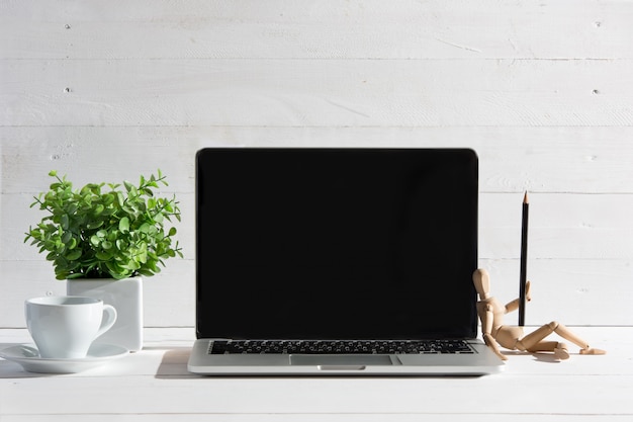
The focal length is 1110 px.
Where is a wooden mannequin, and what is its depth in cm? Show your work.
Pixel: (515, 332)
Edges: (477, 303), (604, 353)
Apparent size = sqrt((604 - 477)^2 + (353 - 303)^2) = 136 px
Real size: about 14.8 cm
Depth = focal length * real size / apparent size = 1110 * 14.8 / 136 = 120.8 cm
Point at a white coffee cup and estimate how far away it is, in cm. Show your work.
Pixel: (67, 324)
Edges: (28, 328), (115, 320)
Apparent size = sqrt((115 - 28)^2 + (328 - 320)^2) = 87 px
Real size: about 8.9 cm
Depth = focal length * real size / apparent size = 1110 * 8.9 / 87 = 113.6 cm
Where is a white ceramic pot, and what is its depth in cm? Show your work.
Pixel: (122, 305)
Edges: (91, 278), (142, 347)
Apparent size = sqrt((142 - 91)^2 + (347 - 278)^2) = 86 px
Real size: about 9.3 cm
Depth = focal length * real size / apparent size = 1110 * 9.3 / 86 = 120.0 cm
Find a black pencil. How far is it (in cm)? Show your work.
Pixel: (523, 259)
Edges: (521, 326), (526, 191)
Apparent size = sqrt((526 - 521)^2 + (326 - 191)^2) = 135 px
Real size: about 15.0 cm
Depth = focal length * real size / apparent size = 1110 * 15.0 / 135 = 123.3 cm
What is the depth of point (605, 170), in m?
1.479
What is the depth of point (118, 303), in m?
1.215
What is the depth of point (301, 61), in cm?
145.4
